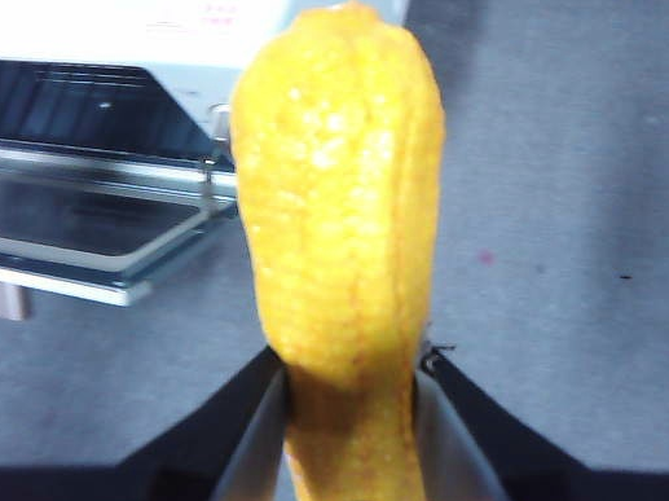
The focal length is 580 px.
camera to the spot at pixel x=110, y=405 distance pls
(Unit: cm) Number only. 45.1
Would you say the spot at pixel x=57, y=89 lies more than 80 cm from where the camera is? No.
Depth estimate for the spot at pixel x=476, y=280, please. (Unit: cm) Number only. 41.1
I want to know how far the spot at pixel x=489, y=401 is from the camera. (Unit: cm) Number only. 9.6
